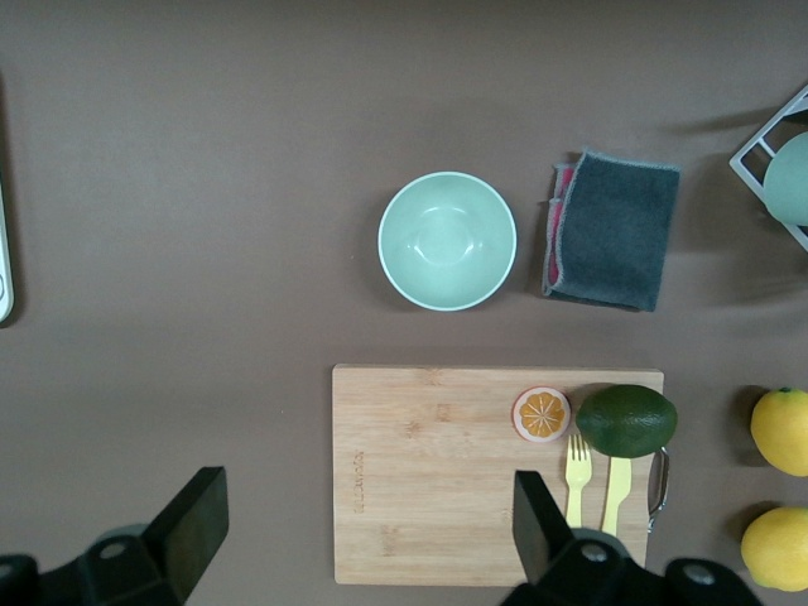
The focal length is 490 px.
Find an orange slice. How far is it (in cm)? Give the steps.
Location: (539, 413)
Edge pixels: (511, 414), (570, 414)
Span in pixels = 570 - 511 = 59 px
True span ≈ 5.8 cm
Distance = focal length × true span / span in pixels = 490 × 5.8 / 59 = 48.2 cm
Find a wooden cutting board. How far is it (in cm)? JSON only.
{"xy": [431, 451], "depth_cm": 49.3}
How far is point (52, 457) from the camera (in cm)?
50.9
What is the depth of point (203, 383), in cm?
49.7
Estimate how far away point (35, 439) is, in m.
0.506
